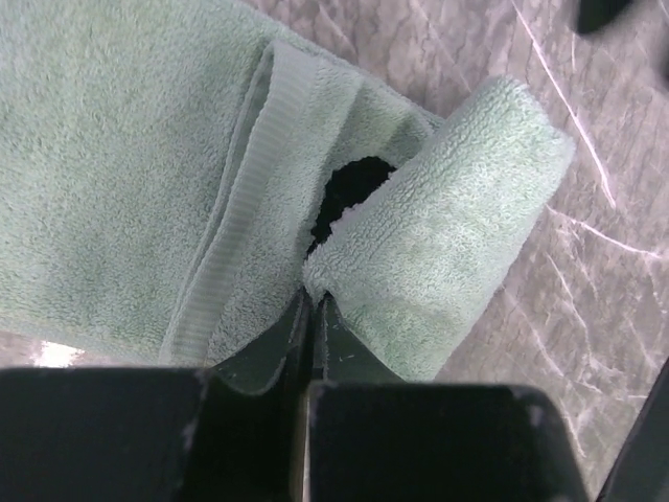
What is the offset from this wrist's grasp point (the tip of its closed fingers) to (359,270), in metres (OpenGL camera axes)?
(0.014, 0.012, 0.017)

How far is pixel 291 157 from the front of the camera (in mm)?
141

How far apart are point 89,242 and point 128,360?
44mm

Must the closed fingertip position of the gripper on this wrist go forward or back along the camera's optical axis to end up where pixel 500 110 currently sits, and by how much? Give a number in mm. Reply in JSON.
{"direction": "back", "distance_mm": 25}

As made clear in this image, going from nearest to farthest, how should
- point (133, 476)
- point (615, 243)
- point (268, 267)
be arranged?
point (133, 476) → point (268, 267) → point (615, 243)

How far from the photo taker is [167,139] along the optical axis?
13.5 centimetres

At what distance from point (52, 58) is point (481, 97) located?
0.13m

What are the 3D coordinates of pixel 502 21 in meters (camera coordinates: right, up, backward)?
(0.074, 0.101, -0.176)

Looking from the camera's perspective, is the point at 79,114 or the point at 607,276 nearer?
the point at 79,114

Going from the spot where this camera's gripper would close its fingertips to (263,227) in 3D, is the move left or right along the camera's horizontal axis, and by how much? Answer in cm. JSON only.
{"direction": "left", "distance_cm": 1.8}

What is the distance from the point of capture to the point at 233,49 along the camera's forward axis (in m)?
0.13

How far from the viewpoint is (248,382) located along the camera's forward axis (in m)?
0.07

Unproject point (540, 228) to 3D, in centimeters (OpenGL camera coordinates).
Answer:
(10.5, 1.3, -20.5)

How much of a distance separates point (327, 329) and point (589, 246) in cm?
18.1

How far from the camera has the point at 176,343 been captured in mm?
141

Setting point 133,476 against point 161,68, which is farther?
point 161,68

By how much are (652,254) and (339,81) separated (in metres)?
0.22

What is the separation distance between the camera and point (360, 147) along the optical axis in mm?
150

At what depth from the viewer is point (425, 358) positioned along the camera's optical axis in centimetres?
15.1

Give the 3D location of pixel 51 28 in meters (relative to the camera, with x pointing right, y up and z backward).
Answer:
(-0.084, 0.067, -0.120)

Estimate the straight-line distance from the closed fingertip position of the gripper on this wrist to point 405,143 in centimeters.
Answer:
6.7

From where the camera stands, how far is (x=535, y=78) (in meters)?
0.19

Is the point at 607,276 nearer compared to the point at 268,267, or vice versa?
the point at 268,267

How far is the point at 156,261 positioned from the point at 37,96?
0.198 feet

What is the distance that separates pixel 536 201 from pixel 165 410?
13.5 cm

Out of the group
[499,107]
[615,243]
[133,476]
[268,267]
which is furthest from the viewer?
[615,243]

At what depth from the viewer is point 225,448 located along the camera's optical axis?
4.4cm
